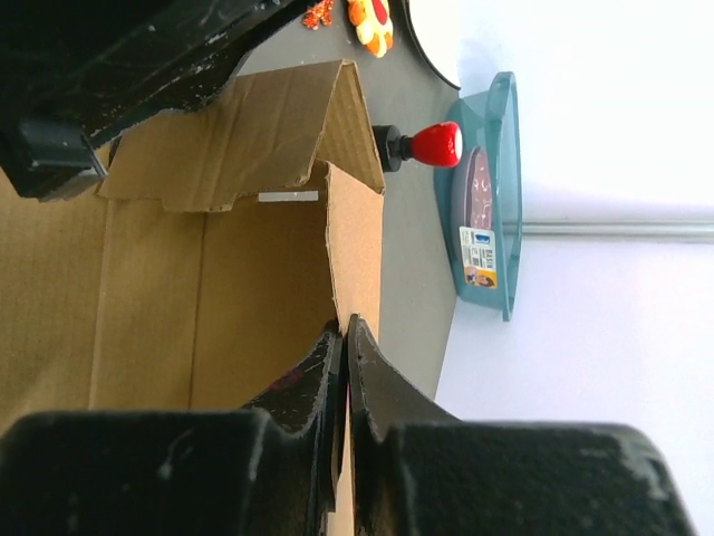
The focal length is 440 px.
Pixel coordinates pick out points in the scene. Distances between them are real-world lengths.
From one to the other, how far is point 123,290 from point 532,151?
736mm

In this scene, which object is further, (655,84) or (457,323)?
(457,323)

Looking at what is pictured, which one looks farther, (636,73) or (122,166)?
(636,73)

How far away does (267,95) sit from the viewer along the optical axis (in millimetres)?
143

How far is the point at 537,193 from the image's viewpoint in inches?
32.06

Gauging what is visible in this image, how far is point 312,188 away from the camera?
13.7cm

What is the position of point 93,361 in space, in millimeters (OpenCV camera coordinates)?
(-97, 33, 159)

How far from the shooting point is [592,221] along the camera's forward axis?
0.813m

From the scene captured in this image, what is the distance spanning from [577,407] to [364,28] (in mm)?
566

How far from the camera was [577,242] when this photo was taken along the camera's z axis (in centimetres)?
81.8

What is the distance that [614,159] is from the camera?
0.713 metres

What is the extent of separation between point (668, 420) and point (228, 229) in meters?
0.639

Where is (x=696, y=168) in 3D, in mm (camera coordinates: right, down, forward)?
(536, -163, 681)

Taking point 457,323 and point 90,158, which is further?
point 457,323

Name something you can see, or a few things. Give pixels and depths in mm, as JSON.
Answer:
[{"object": "paper box", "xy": [167, 302], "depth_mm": 187}, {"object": "teal tray", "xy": [499, 223], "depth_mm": 551}]

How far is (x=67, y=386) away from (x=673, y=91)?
77.4 cm

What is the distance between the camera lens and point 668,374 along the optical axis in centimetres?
61.0

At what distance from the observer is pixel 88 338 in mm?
158
